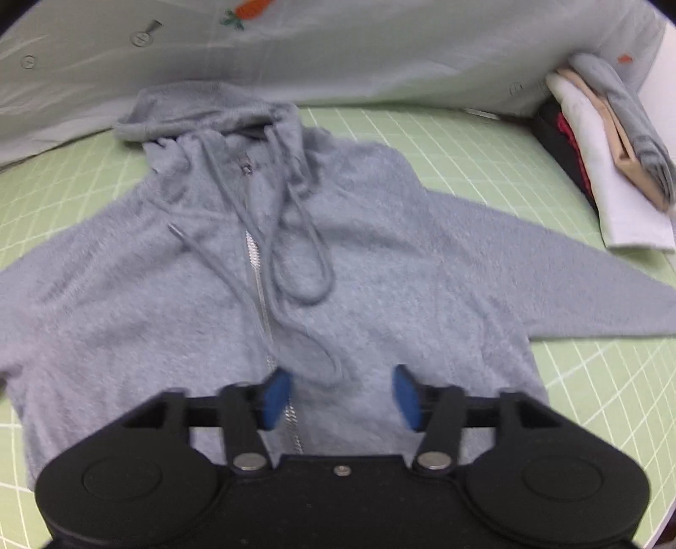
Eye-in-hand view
**Question:** Estimate the distance from the camera to the spot at pixel (543, 163). No need to be exact.
**Answer:** 42 cm

**Question:** depth of the spot at pixel (115, 470)
No need to be exact.
**Answer:** 4 cm

**Question:** Find the distance between the spot at pixel (108, 98) and the camera. No need to be exact.
**Answer:** 27 cm

**Question:** Depth ordering question: the spot at pixel (530, 161) in front of the spot at pixel (411, 294) relative to the camera? (yes/no)
**Answer:** no

**Question:** distance from camera to the spot at pixel (107, 370)? No need to be exact.
**Answer:** 15 cm

